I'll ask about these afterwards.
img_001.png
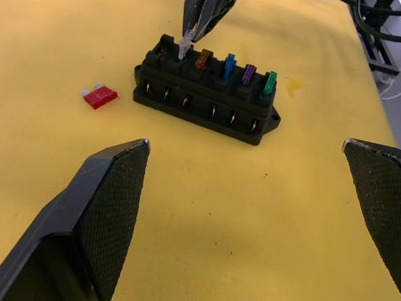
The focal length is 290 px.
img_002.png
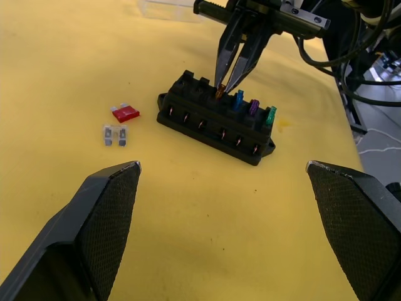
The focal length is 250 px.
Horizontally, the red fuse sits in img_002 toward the left.
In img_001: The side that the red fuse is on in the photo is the left.
